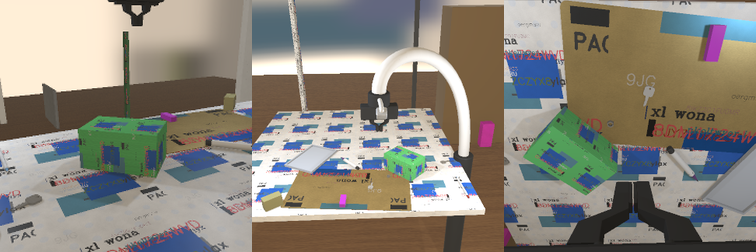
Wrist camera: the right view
Q: distance between the marker at (681, 162) and the box at (574, 152)?
=> approx. 0.241 metres
Which is farther out, the block at (714, 42) or the key at (648, 93)?
=> the key
Which of the tray at (753, 178) and the box at (574, 152) is at the greater distance from the camera?
=> the tray
What's the depth of the marker at (681, 162) in this frame?
=> approx. 0.457 metres
For this image, determine the depth of the spot at (613, 70).
=> approx. 0.364 metres
What depth does the camera see the spot at (584, 185) at?
=> approx. 0.405 metres
Which of the spot at (621, 54) and the spot at (754, 127) is at the greater distance from the camera?
=> the spot at (754, 127)
